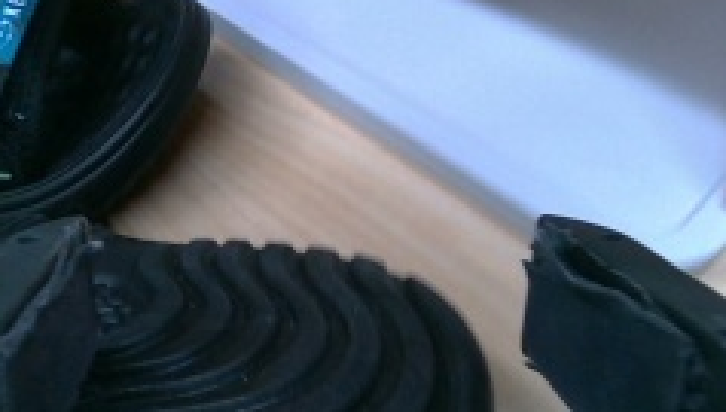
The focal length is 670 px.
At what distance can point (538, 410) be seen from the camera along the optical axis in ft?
0.537

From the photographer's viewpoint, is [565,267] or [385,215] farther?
[385,215]

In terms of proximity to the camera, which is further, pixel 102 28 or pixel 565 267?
pixel 102 28

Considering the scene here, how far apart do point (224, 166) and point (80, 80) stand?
0.051 meters

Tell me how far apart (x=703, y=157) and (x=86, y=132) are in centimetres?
16.5

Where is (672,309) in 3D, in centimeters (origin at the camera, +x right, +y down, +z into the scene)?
(3.3, 1.1, 7.8)

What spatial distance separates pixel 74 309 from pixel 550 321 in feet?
0.218

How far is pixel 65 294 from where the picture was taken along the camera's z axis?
8.2 cm

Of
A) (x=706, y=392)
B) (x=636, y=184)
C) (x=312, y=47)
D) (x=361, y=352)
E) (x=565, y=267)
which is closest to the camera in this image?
(x=706, y=392)

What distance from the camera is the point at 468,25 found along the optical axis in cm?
21.8

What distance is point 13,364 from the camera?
65 millimetres

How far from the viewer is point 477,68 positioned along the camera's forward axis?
0.209 m

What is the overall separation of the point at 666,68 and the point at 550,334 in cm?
13.1

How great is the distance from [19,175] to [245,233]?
0.217ft

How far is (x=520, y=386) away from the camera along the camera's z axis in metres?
0.167

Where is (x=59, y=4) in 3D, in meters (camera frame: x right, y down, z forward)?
(-0.086, -0.057, 0.177)

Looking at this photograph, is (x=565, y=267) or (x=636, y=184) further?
(x=636, y=184)

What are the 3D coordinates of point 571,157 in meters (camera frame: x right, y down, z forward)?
(0.055, -0.013, 0.189)

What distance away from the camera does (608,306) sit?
0.282 ft

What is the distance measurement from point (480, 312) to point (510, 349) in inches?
0.46

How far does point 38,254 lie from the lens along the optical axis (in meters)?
0.084

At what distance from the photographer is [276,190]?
0.659ft

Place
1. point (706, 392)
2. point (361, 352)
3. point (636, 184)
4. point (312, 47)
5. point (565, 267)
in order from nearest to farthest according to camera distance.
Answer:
point (706, 392), point (565, 267), point (361, 352), point (636, 184), point (312, 47)
